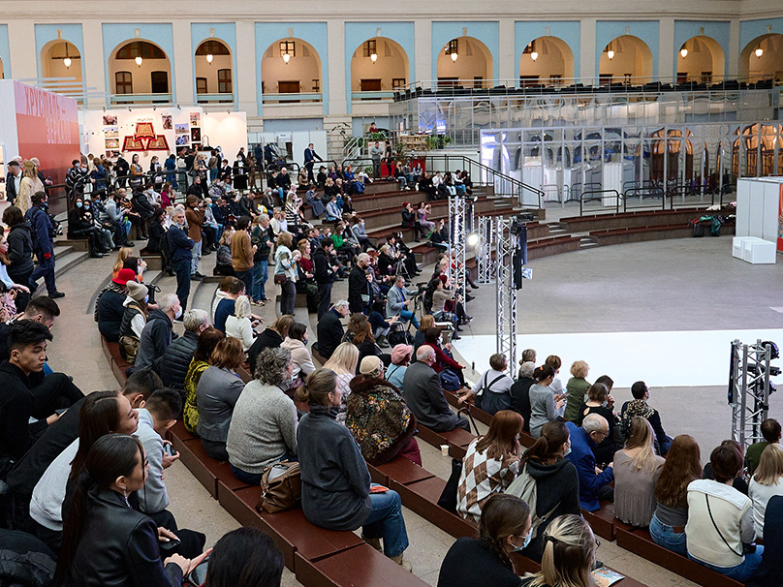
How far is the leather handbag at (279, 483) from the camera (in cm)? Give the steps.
Edge pixels: (279, 461), (279, 512)
True size ≈ 29.7 cm
Size in pixels = 512 - 461 = 51 px
Focal length ≈ 820 px
Depth = focal length · true size / size in pixels = 820 · 29.7 / 51 = 477.5 cm
